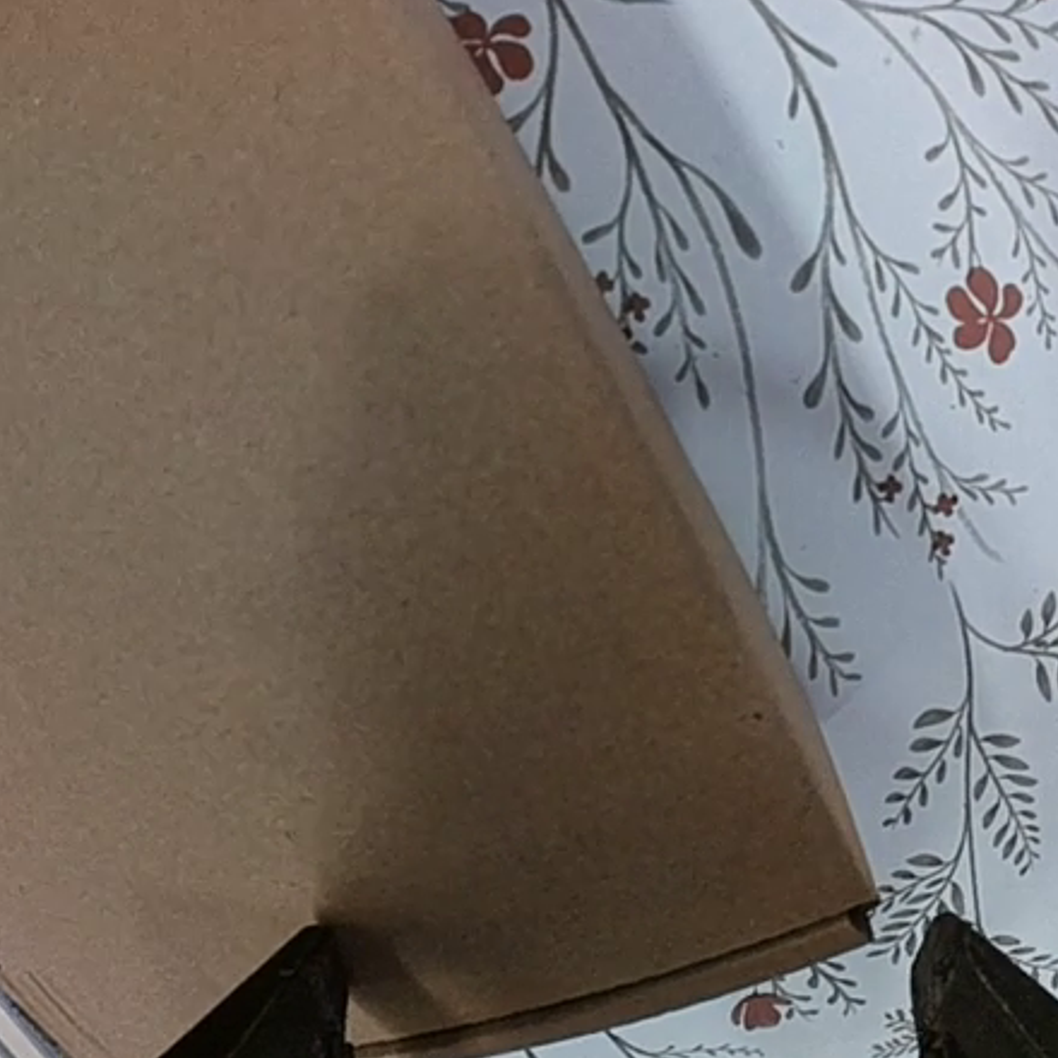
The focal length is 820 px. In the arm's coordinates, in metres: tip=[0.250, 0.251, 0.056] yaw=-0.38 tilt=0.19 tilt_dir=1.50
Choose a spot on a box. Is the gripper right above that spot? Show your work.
Box: at (296, 583)
Going straight down, the gripper lands at: (628, 971)
Error right in the image ≈ -0.032 m
Error up in the image ≈ 0.052 m
Image right, in the arm's axes = (cos(yaw), sin(yaw)) = (cos(-0.38), sin(-0.38)) = (0.929, -0.371)
Image up, in the arm's axes = (-sin(yaw), cos(yaw)) = (0.371, 0.929)
Move = error right * image right + error up * image up = -0.032 * (0.929, -0.371) + 0.052 * (0.371, 0.929) = (-0.010, 0.060) m
New position = tip + move = (0.250, 0.251) + (-0.010, 0.060) = (0.240, 0.311) m
Length of the move = sqrt((-0.010)^2 + 0.060^2) = 0.061 m
Lined up (within 0.02 m)? 0.061 >= 0.02, so no
